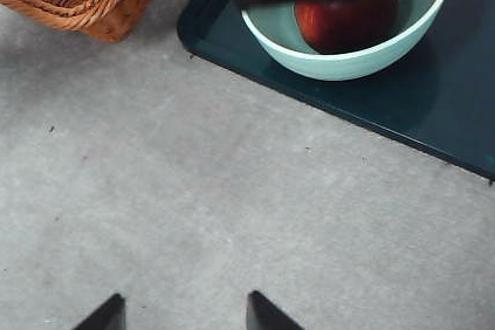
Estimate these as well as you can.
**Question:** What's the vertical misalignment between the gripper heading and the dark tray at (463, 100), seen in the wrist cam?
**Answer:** 0.5 cm up

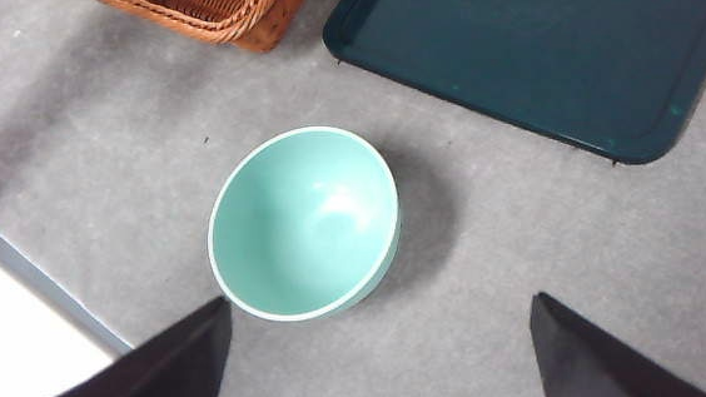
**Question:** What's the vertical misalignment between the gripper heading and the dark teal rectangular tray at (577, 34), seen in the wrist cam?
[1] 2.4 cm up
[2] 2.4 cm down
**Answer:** 1

